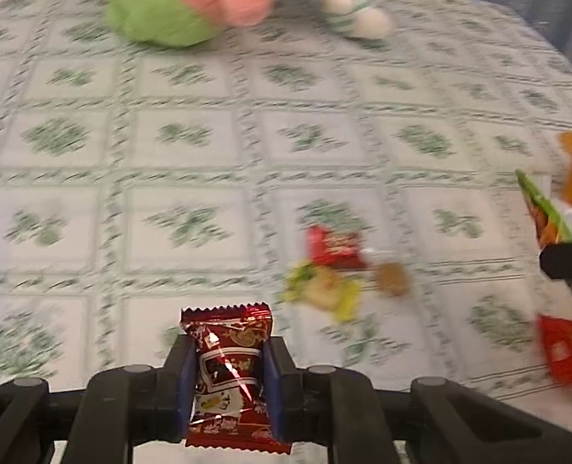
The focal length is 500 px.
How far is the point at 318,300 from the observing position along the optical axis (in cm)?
30.1

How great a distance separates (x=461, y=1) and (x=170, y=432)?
0.779 m

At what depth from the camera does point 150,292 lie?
291mm

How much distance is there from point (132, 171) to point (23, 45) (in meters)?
0.228

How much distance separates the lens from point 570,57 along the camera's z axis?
32.81 inches

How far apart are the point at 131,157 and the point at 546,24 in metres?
0.854

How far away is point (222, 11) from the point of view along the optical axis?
0.412 metres

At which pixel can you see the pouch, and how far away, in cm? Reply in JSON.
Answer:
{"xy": [556, 216], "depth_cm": 23.1}

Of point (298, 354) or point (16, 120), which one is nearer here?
point (298, 354)

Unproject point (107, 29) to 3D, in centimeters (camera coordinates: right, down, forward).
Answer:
(-18.3, -21.3, 47.1)

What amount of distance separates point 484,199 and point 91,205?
304 millimetres

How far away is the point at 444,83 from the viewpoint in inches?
19.62

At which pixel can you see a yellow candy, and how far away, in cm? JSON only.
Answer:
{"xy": [321, 289], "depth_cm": 30.2}

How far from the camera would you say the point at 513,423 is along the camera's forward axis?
0.256ft

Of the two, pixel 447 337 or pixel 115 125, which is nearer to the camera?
pixel 447 337

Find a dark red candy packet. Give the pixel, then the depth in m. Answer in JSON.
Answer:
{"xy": [231, 377], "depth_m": 0.145}

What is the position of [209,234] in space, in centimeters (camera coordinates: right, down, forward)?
(-5.0, 0.2, 32.5)

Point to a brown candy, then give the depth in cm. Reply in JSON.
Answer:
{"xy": [392, 279], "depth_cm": 31.9}

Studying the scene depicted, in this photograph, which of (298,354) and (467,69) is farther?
(467,69)

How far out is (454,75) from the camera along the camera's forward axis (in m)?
0.516

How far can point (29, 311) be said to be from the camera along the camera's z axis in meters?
0.265
